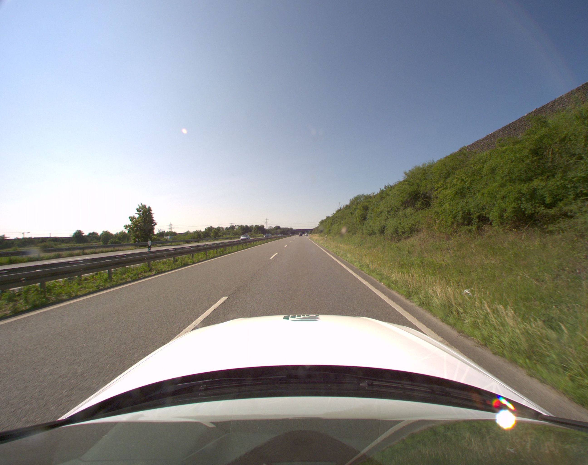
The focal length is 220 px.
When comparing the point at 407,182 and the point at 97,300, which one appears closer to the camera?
the point at 97,300

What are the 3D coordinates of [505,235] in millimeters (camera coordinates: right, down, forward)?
(7200, 131, 7654)

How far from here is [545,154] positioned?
700 centimetres

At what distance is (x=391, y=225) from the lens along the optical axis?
16.1 metres

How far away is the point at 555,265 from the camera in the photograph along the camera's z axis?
537 centimetres

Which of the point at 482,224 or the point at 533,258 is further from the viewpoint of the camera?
the point at 482,224

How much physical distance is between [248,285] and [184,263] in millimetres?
6625

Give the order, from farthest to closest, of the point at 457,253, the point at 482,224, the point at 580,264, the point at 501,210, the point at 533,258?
the point at 482,224 > the point at 457,253 > the point at 501,210 > the point at 533,258 > the point at 580,264

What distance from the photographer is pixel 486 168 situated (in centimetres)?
795

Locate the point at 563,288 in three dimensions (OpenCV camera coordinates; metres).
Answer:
(5.67, 1.20, 4.69)

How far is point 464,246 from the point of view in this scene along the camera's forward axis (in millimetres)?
8846

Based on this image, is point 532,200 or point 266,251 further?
point 266,251

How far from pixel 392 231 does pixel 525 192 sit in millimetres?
9690

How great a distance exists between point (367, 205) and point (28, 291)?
84.6 ft

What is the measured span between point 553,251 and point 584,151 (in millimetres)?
2689

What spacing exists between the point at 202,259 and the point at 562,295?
15.1 meters

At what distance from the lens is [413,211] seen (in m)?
13.5

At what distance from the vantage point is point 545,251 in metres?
5.85

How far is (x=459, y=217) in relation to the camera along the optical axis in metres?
9.38

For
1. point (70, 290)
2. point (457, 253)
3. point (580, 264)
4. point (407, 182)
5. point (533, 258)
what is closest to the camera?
point (580, 264)

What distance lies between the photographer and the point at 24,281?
5114 millimetres

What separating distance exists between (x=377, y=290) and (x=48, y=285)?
968cm

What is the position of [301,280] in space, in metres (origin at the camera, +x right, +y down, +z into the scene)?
(0.11, 1.56, 7.03)
